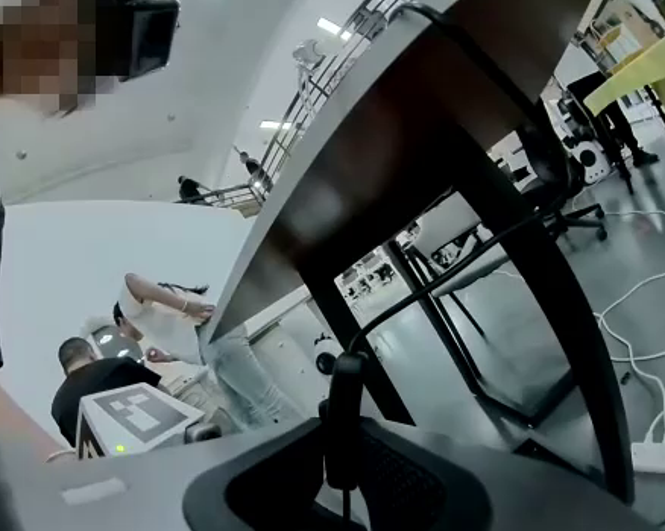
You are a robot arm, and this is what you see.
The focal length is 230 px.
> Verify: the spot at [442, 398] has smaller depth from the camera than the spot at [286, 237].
nope
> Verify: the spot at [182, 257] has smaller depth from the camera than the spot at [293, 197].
nope
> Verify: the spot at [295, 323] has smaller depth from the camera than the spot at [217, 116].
yep
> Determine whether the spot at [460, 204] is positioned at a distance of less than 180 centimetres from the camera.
yep
